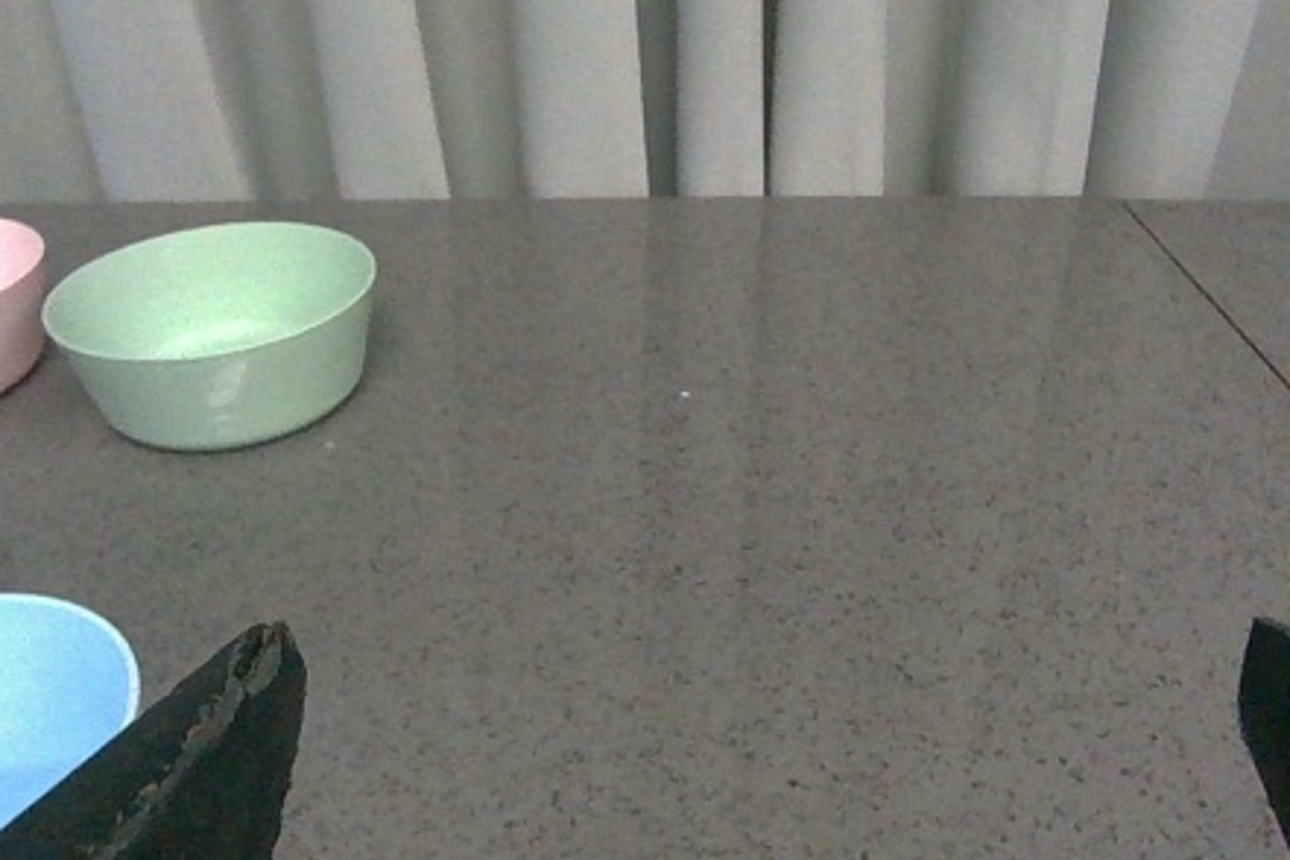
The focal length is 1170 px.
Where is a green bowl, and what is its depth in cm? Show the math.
Pixel: (255, 372)
Endpoints: (54, 336), (364, 336)
Apparent span = 364 - 54 = 310 px
Actual span ≈ 10.9 cm
Distance = focal length × actual span / apparent span = 1170 × 10.9 / 310 = 41.1 cm
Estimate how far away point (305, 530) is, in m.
0.373
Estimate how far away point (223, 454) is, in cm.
41.2
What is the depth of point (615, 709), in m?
0.305
